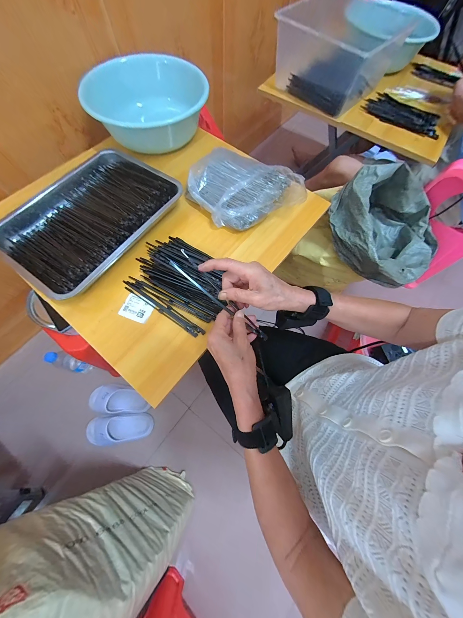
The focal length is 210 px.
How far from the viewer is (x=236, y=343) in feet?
0.918

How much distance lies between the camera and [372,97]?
66.7cm

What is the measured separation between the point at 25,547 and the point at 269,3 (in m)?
1.723

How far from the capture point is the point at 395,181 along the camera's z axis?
58.4 cm

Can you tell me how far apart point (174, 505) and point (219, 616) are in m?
0.355

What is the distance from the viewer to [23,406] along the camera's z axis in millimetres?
788

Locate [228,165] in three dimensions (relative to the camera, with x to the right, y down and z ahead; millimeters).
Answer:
(-6, -337, 489)

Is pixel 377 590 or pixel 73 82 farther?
pixel 73 82

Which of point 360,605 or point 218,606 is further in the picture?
point 218,606

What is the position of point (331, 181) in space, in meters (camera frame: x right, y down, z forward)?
(0.374, -0.474, 0.776)

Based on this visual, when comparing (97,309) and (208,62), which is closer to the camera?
(97,309)

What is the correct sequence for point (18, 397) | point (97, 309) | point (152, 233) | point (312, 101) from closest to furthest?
point (97, 309) < point (152, 233) < point (312, 101) < point (18, 397)

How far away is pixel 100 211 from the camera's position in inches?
17.97

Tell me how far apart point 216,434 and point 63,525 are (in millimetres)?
460

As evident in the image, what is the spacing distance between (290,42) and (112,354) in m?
0.899

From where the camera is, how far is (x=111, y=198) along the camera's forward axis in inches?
18.34

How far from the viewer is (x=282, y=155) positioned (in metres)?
1.259

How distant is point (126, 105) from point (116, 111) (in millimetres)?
33

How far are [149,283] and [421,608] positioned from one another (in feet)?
1.527

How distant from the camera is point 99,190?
1.570ft

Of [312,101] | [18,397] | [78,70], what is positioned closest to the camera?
[78,70]

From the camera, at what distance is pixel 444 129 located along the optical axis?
24.42 inches

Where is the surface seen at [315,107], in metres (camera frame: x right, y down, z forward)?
(0.261, -0.622, 0.643)
